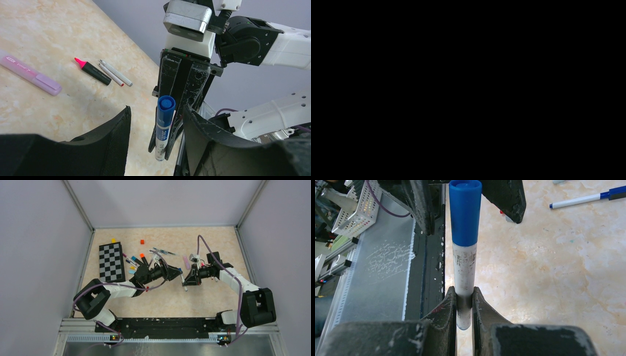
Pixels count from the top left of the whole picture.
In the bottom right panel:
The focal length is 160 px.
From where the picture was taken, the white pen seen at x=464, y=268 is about 102 mm away.
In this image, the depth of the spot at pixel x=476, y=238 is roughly 89 mm.
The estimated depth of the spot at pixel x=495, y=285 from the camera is 295 mm.
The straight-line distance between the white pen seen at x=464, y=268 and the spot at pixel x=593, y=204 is 272 mm.
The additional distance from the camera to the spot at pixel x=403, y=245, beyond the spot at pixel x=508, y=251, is 202 mm.
